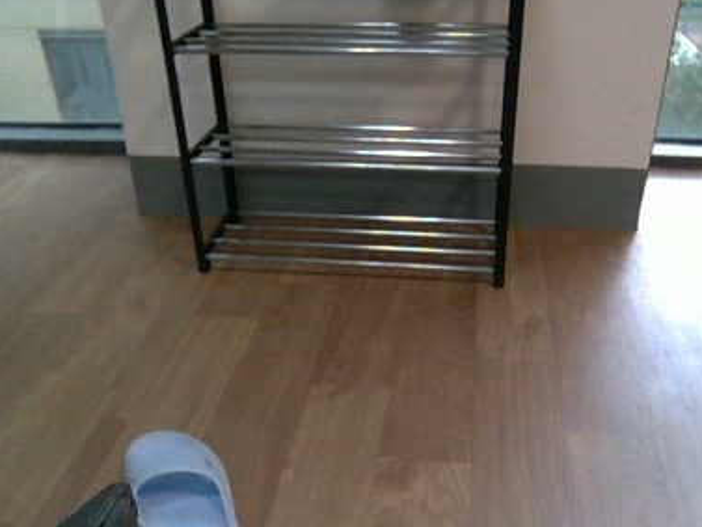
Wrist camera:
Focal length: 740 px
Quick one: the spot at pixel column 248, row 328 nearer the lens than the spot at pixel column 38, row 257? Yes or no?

Yes

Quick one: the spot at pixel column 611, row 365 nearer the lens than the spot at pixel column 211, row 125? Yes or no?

Yes

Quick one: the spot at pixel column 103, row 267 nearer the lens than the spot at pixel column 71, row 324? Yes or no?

No

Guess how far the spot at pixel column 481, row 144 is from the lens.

From the viewpoint of this photo, the spot at pixel column 481, row 144 is 133 centimetres away.

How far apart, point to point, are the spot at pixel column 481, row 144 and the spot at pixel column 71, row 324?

Taking depth into account, the spot at pixel column 481, row 144 and the spot at pixel column 71, row 324 are 75 centimetres apart.

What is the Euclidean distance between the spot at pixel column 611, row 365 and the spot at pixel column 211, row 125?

From the spot at pixel column 611, row 365 to the spot at pixel column 211, row 125 it is 83 centimetres.

